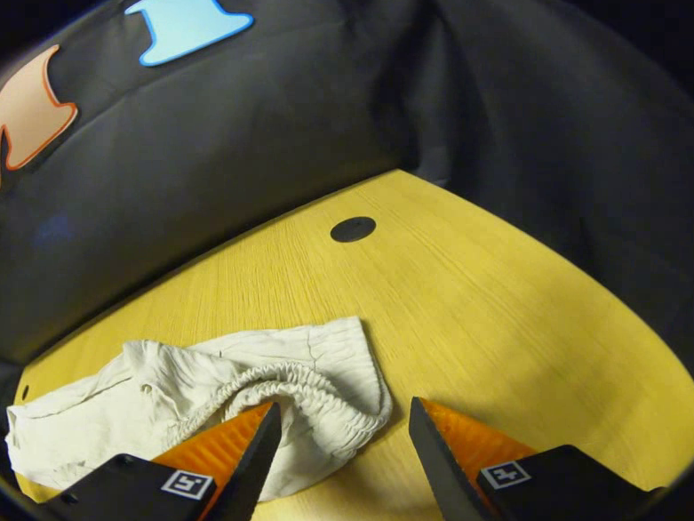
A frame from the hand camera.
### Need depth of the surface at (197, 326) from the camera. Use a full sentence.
The distance from the camera to the surface at (197, 326) is 28.0cm.

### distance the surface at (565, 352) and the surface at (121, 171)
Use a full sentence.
The estimated distance from the surface at (121, 171) to the surface at (565, 352) is 50.1cm.

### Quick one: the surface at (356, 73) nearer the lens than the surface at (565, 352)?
No.

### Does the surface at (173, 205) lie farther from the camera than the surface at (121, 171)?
Yes.

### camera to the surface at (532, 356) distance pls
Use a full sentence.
The surface at (532, 356) has a depth from the camera of 16.3cm.

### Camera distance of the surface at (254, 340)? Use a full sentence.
The surface at (254, 340) sits 22.7cm from the camera.

